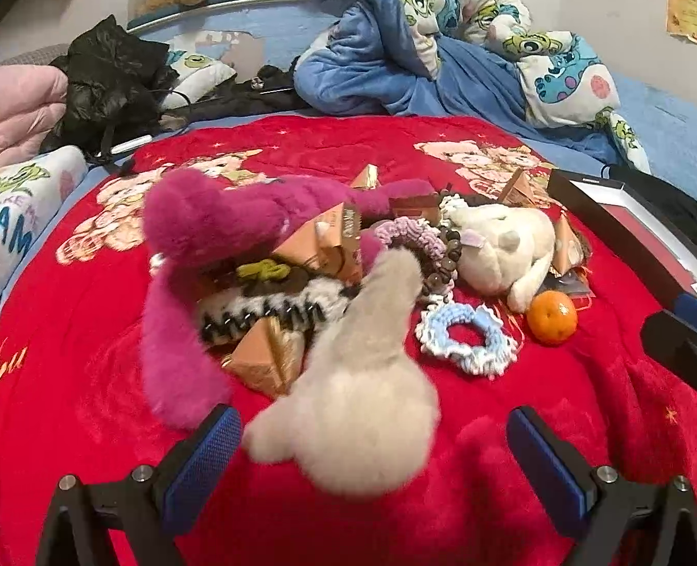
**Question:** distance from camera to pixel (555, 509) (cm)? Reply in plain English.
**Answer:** The distance from the camera to pixel (555, 509) is 5.6 cm.

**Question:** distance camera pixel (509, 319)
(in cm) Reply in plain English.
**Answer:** Looking through the camera, pixel (509, 319) is about 21.3 cm away.

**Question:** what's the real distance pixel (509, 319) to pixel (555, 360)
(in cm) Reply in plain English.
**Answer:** The direct distance between pixel (509, 319) and pixel (555, 360) works out to 4.8 cm.

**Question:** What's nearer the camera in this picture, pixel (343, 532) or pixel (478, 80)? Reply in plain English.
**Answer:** Depth-wise, of pixel (343, 532) and pixel (478, 80), the nearer is pixel (343, 532).

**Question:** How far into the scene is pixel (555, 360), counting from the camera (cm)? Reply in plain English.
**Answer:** The depth at pixel (555, 360) is 18.0 cm.

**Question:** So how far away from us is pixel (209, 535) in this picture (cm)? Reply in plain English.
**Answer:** Measured from the camera, pixel (209, 535) is 9.8 cm away.

